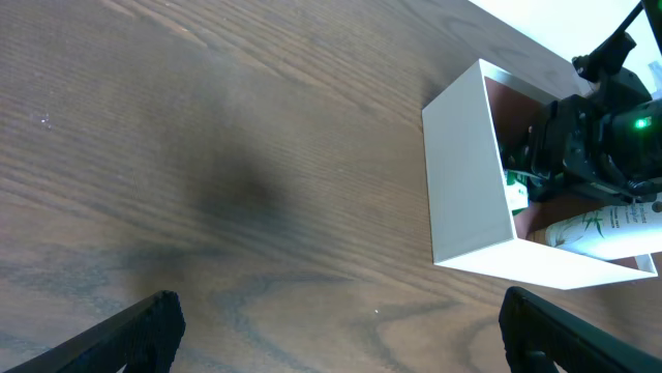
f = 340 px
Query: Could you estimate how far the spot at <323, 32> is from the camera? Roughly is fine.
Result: Somewhere near 386 mm.
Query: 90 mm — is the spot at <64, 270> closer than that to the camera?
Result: No.
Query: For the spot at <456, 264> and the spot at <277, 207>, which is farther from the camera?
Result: That would be the spot at <456, 264>.
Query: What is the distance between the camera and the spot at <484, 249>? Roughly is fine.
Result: Depth: 273 mm.
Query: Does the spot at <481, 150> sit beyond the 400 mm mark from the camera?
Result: No.
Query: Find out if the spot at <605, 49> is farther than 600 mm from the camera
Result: No.
